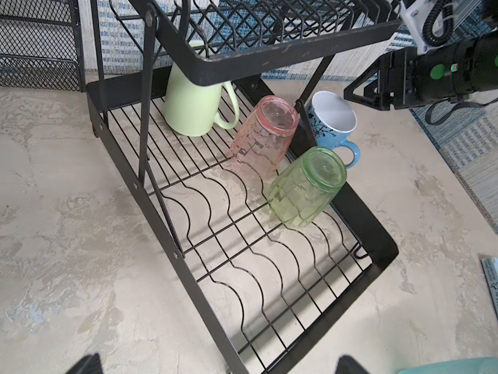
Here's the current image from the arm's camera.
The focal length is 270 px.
What does the green tumbler located at column 304, row 188 measure across?
(1) 1.7 cm (2) 7.2 cm (3) 0.9 cm (4) 3.5 cm
Answer: (2) 7.2 cm
The green tumbler located at column 304, row 188: how long?
(1) 11.6 cm (2) 5.4 cm
Answer: (1) 11.6 cm
Teleop here, how wide is the pink tumbler located at column 261, row 144 so I can set the jaws?
(1) 17.1 cm (2) 7.1 cm (3) 4.6 cm (4) 11.0 cm
Answer: (2) 7.1 cm
How much distance separates the camera from the green tumbler located at column 304, row 188?
(1) 35.9 cm (2) 16.5 cm
Answer: (1) 35.9 cm
please estimate depth for the dish rack located at column 271, row 281
(1) 15.4 cm (2) 9.8 cm (3) 24.2 cm (4) 38.1 cm
Answer: (4) 38.1 cm
